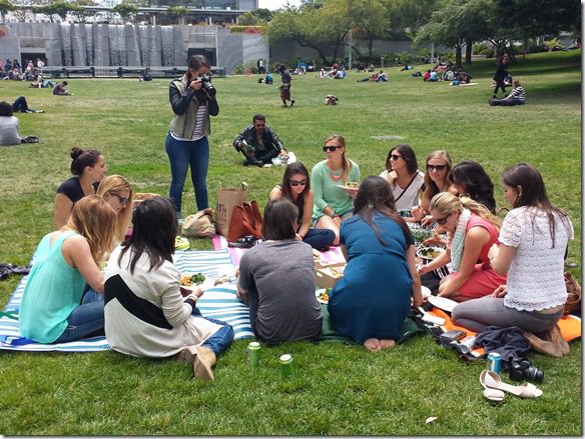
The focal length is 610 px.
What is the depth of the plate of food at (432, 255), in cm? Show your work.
Edges: (416, 251), (444, 250)
True size across the view ≈ 27.5 cm
Apparent size = √((444 − 416)² + (251 − 250)²) = 28 px
Depth = focal length × true size ÷ apparent size = 610 × 27.5 ÷ 28 = 599.1 cm
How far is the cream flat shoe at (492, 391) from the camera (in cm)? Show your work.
Edges: (481, 372), (500, 401)
True size across the view ≈ 21.4 cm
Apparent size = √((500 − 481)² + (401 − 372)²) = 35 px
Depth = focal length × true size ÷ apparent size = 610 × 21.4 ÷ 35 = 373.0 cm
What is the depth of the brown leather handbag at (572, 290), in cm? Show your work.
Edges: (570, 272), (570, 314)
True size across the view ≈ 34.4 cm
Apparent size = 314 − 272 = 42 px
Depth = focal length × true size ÷ apparent size = 610 × 34.4 ÷ 42 = 499.6 cm
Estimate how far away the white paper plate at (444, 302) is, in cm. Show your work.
Edges: (428, 297), (454, 307)
True size across the view ≈ 23.4 cm
Apparent size = √((454 − 428)² + (307 − 297)²) = 28 px
Depth = focal length × true size ÷ apparent size = 610 × 23.4 ÷ 28 = 509.8 cm
